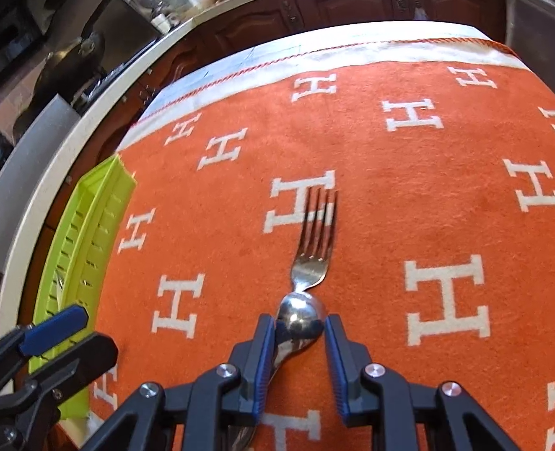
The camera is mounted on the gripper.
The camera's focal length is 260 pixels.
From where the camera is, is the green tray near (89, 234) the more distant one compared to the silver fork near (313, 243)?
yes
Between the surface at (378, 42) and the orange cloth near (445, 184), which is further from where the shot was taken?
the surface at (378, 42)
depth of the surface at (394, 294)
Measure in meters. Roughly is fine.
0.12 meters
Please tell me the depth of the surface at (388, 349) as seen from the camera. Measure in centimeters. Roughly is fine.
11 centimeters
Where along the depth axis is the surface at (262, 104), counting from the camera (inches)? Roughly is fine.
10 inches
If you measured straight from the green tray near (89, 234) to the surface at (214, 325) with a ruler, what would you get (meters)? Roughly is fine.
0.18 meters
